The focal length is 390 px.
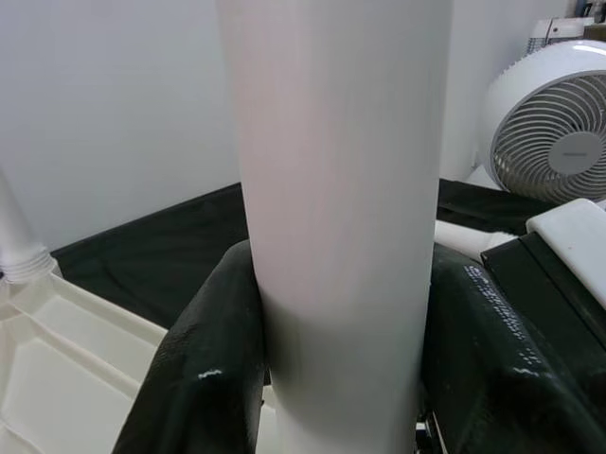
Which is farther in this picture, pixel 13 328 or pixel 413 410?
pixel 13 328

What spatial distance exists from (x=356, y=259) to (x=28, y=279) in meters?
0.477

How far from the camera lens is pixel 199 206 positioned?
66.8 cm

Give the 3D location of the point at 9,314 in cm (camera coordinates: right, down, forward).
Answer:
(-31.7, 9.4, 41.1)

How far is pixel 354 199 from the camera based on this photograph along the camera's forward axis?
2.33 inches

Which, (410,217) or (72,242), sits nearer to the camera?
(410,217)

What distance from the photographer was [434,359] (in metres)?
0.070

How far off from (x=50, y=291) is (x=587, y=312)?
0.498 meters

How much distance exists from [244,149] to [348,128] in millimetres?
18

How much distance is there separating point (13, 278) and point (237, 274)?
458 millimetres

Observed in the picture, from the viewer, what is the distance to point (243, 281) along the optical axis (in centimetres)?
7.1

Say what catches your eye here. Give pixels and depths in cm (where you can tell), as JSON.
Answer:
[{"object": "white fan", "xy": [549, 142]}, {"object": "leg", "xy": [341, 218], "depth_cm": 6.0}]

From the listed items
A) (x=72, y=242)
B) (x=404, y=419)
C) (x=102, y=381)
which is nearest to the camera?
(x=404, y=419)

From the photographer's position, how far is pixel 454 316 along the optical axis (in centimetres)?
6.5

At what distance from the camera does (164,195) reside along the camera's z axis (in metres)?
0.622

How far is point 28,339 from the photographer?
40.1 centimetres

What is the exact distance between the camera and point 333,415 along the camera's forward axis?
0.243 feet

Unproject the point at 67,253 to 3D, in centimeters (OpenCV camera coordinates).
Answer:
(-32.5, 3.7, 52.2)
